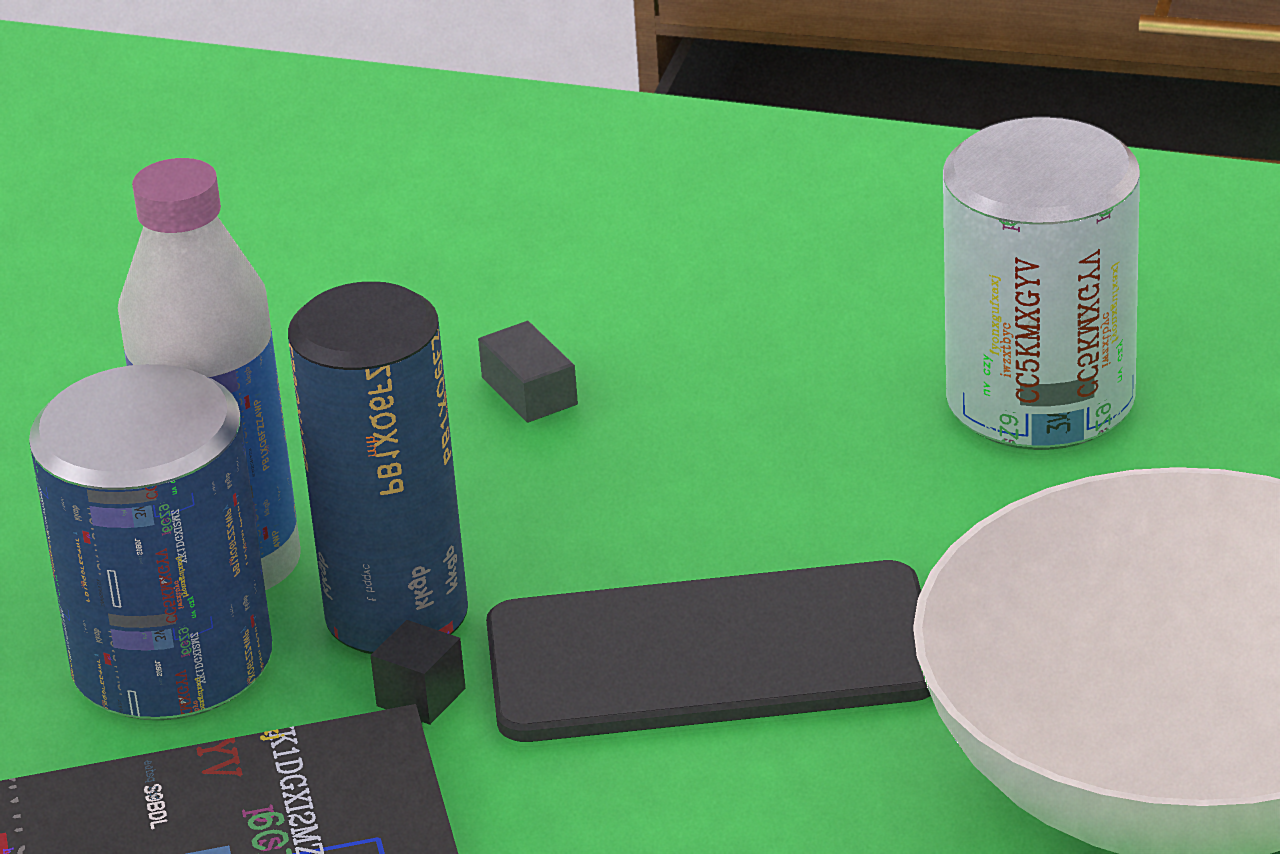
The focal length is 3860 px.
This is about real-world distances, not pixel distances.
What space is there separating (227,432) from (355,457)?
46 mm

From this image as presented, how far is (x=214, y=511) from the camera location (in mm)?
1345

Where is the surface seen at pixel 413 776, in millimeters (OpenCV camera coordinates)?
(-78, 121, 1337)

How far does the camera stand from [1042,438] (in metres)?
1.49

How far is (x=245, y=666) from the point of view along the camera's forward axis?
138.8 centimetres

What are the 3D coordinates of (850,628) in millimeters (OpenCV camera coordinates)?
(76, 73, 1395)

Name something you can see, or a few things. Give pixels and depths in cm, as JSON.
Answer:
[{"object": "block", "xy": [418, 670], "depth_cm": 136.5}, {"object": "phone", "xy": [705, 651], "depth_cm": 138.8}]

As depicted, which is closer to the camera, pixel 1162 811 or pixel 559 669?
pixel 1162 811

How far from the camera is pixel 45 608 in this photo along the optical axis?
4.745ft

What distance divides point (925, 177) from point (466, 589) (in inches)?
13.76

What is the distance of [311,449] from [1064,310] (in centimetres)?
29.4

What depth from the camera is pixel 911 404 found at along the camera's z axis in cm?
152.4

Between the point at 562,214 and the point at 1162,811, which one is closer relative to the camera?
the point at 1162,811

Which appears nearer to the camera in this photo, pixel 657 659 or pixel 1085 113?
pixel 657 659

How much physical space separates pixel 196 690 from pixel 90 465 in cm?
9.9

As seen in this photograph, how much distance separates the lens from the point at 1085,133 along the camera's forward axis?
4.832 feet

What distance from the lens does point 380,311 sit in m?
1.35

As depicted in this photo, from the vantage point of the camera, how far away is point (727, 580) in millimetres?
1423
